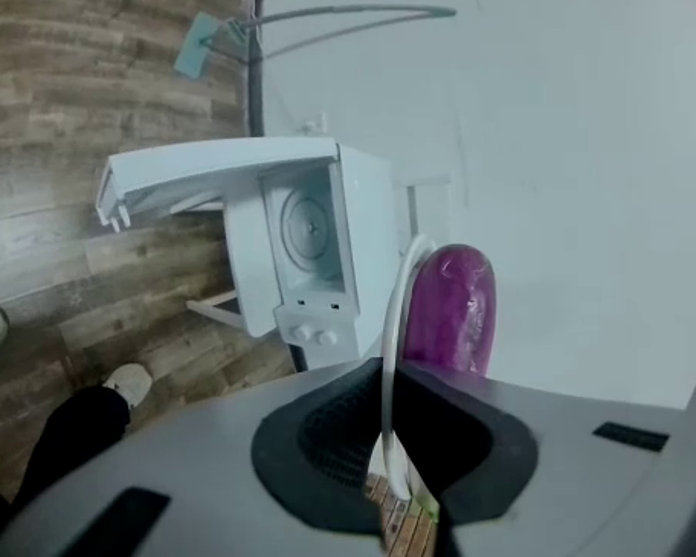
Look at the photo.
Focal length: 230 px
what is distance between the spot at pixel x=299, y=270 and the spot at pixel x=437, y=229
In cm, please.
roughly 41.3 cm
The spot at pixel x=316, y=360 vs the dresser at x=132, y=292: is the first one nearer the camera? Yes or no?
The camera can't see the dresser from here.
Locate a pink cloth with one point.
I can't find the pink cloth in this picture.
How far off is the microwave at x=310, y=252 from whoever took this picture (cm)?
roughly 65.2 cm
